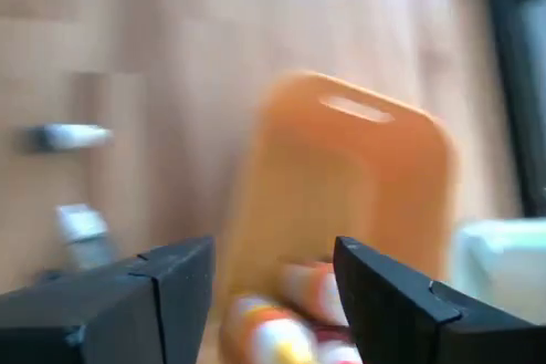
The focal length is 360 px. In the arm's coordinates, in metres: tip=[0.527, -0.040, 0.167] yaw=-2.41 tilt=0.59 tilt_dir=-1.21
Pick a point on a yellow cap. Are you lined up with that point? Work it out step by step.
Yellow cap: pixel (294, 359)
Going straight down, the gripper lands at: (207, 256)
Offset right in the picture ≈ 0.030 m
Offset up in the picture ≈ -0.050 m
Picture right, in the arm's axes = (cos(yaw), sin(yaw)) = (cos(-2.41), sin(-2.41)) = (-0.744, -0.668)
Picture up, in the arm's axes = (-sin(yaw), cos(yaw)) = (0.668, -0.744)
Move = offset right · picture right + offset up · picture up = 0.030 · (-0.744, -0.668) + (-0.050) · (0.668, -0.744) = (-0.056, 0.017) m
New position = tip + move = (0.527, -0.040) + (-0.056, 0.017) = (0.471, -0.023) m
Length of the move = √((-0.056)² + 0.017²) = 0.059 m
Lined up (within 0.02 m)? 0.059 ≥ 0.02, so no
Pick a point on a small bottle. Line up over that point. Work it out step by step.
Small bottle: pixel (272, 341)
Going straight down, the gripper lands at: (207, 256)
Offset right in the picture ≈ 0.021 m
Offset up in the picture ≈ -0.043 m
Picture right, in the arm's axes = (cos(yaw), sin(yaw)) = (cos(-2.41), sin(-2.41)) = (-0.744, -0.668)
Picture up, in the arm's axes = (-sin(yaw), cos(yaw)) = (0.668, -0.744)
Move = offset right · picture right + offset up · picture up = 0.021 · (-0.744, -0.668) + (-0.043) · (0.668, -0.744) = (-0.044, 0.018) m
New position = tip + move = (0.527, -0.040) + (-0.044, 0.018) = (0.483, -0.022) m
Length of the move = √((-0.044)² + 0.018²) = 0.048 m
Already lined up (within 0.02 m)? 0.048 ≥ 0.02, so no
